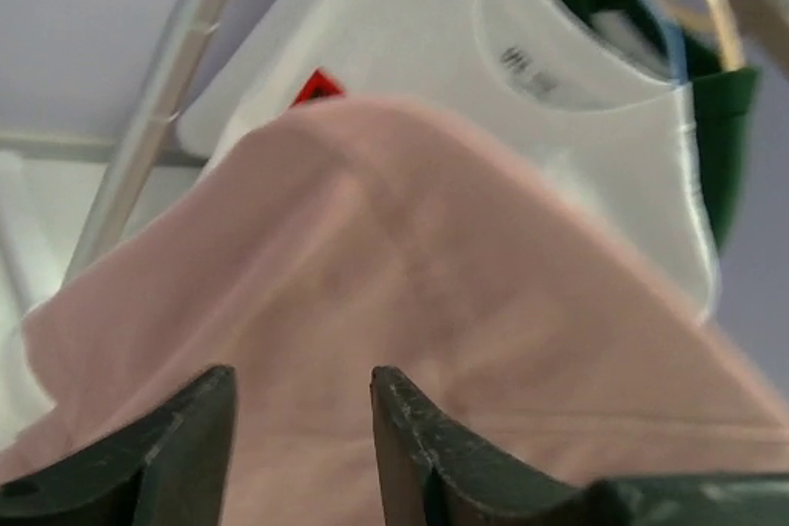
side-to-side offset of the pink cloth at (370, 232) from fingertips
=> Looks like 19 mm to the right.
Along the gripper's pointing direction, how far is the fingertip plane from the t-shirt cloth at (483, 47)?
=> Still 340 mm.
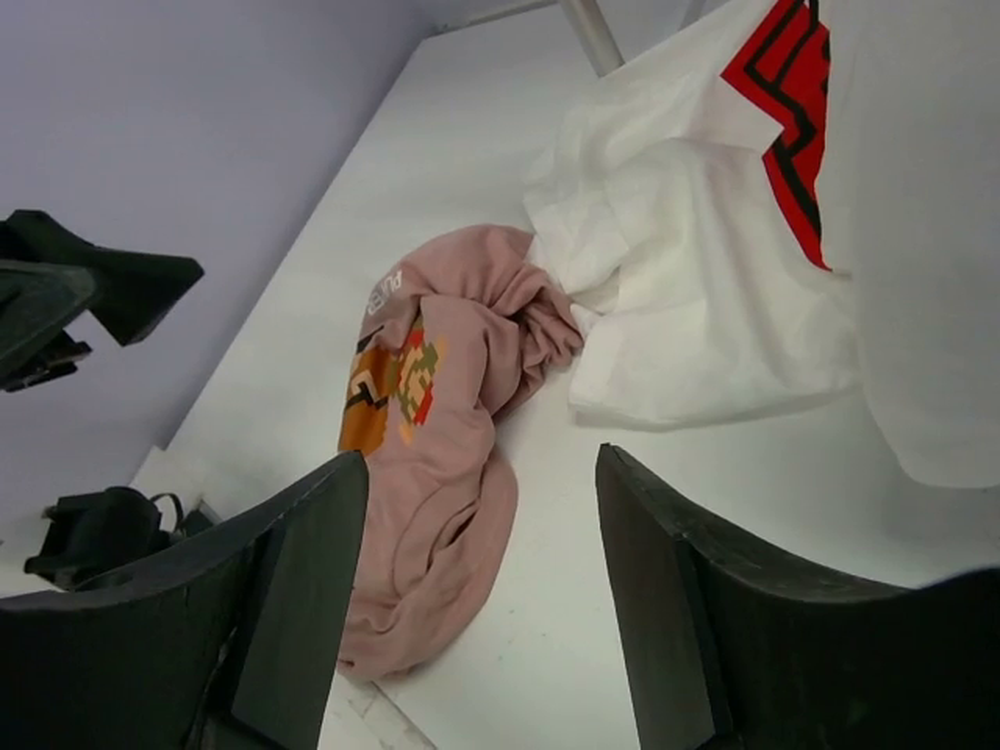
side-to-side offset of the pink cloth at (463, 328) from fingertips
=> Looks like 21 mm to the left.
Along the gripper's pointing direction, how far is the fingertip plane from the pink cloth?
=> Still 224 mm.
